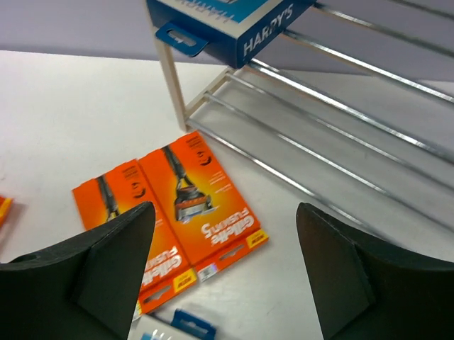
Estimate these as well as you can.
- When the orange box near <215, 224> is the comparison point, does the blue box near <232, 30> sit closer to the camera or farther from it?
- Closer
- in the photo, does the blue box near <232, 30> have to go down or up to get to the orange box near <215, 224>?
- Down
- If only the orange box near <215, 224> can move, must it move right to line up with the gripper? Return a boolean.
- True
